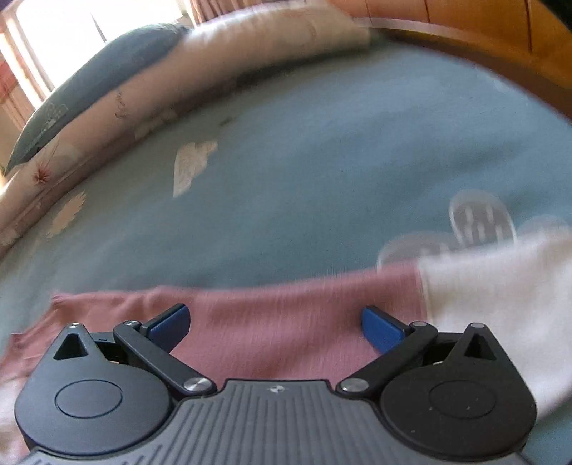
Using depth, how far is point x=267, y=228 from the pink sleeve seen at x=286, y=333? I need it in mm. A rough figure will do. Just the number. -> 90
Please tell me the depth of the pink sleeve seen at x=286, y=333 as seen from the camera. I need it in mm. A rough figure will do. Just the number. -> 149
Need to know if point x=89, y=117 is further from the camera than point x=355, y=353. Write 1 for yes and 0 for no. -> 1
